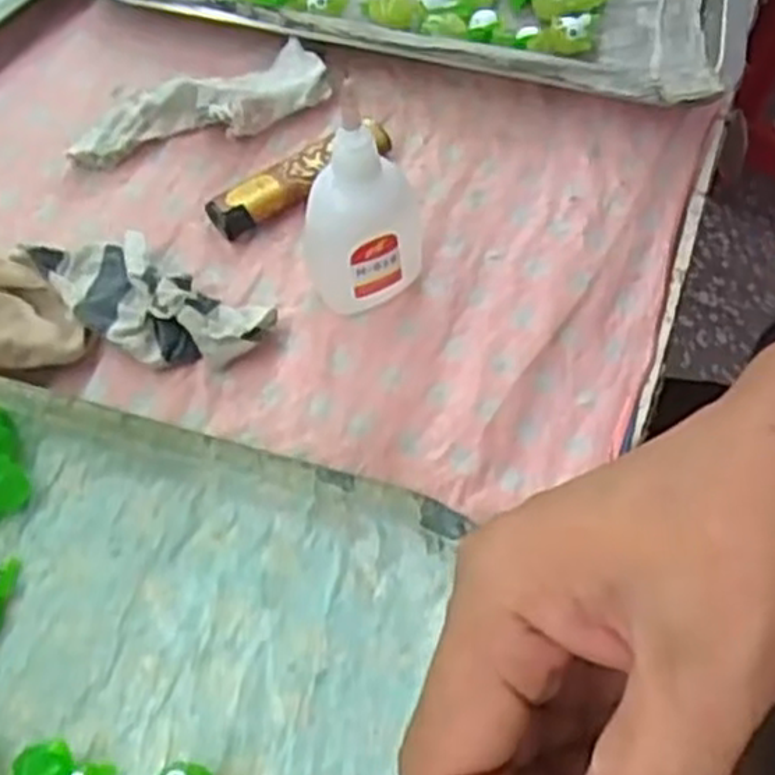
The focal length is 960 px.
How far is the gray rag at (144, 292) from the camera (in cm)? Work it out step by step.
Endpoints: (24, 245), (235, 359)
Physical size ≈ 8.8 cm
Apparent size = √((235 - 24)² + (359 - 245)²) = 240 px
Distance = focal length · physical size / apparent size = 960 · 8.8 / 240 = 35.2 cm
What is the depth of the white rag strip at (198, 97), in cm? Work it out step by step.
Endpoints: (66, 155), (326, 69)
Physical size ≈ 11.6 cm
Apparent size = √((326 - 66)² + (155 - 69)²) = 274 px
Distance = focal length · physical size / apparent size = 960 · 11.6 / 274 = 40.6 cm
